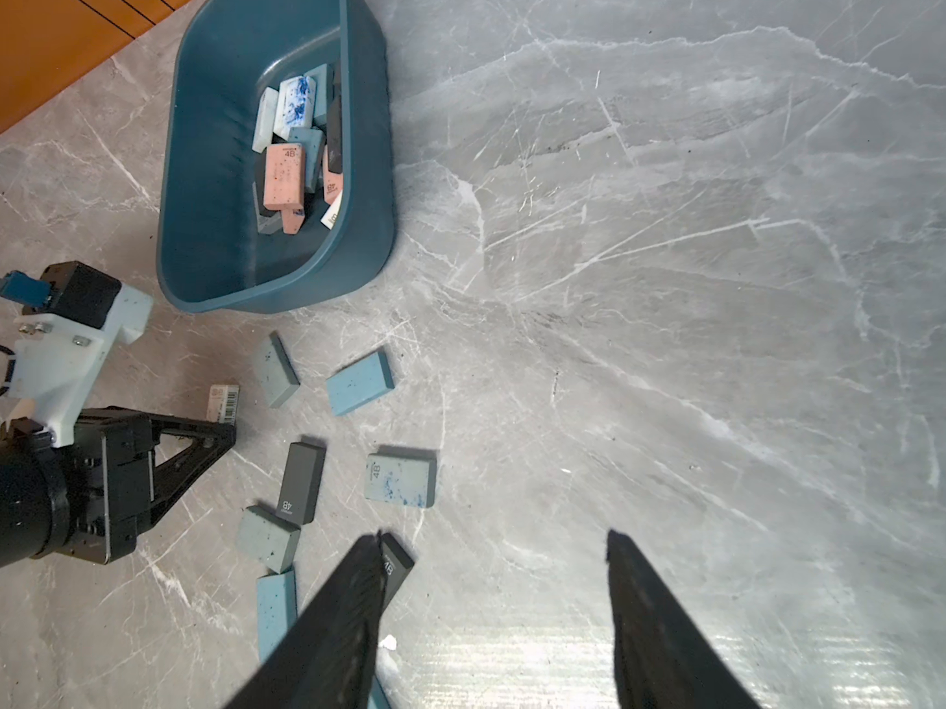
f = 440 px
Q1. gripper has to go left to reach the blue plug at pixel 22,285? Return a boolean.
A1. True

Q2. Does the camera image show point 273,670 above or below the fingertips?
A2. Below

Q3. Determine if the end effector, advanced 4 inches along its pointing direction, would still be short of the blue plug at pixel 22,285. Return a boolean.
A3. True

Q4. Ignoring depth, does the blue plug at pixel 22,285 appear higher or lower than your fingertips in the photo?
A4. Higher

